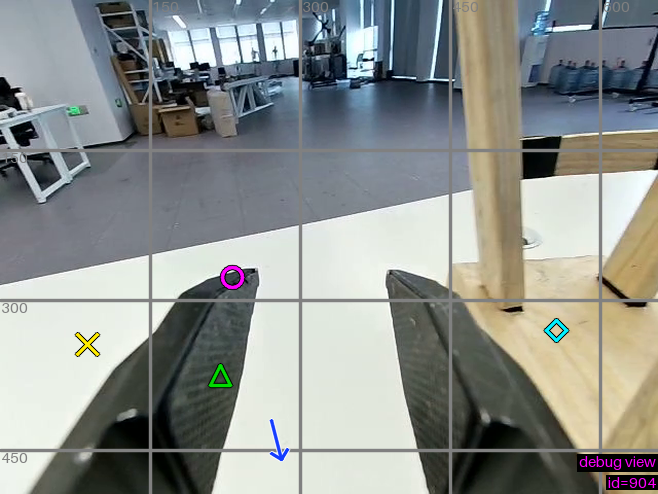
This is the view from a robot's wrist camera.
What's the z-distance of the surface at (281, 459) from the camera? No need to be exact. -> 19 cm.
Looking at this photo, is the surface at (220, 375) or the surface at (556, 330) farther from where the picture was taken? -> The surface at (556, 330).
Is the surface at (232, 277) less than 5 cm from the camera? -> No.
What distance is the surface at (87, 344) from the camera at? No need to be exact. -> 28 cm.
